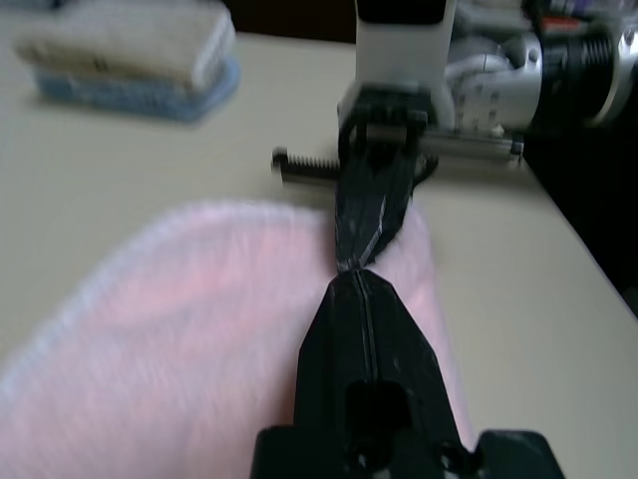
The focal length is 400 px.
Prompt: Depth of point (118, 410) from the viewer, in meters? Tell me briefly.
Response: Point (118, 410) is at a depth of 0.147 meters.

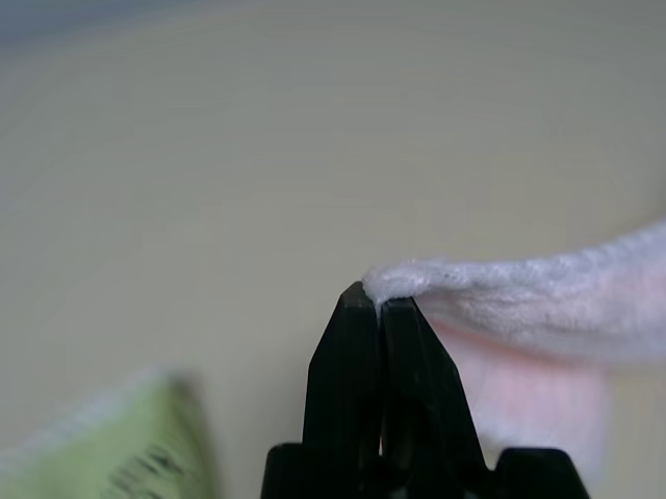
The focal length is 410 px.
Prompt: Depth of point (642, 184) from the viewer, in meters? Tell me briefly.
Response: Point (642, 184) is at a depth of 0.365 meters.

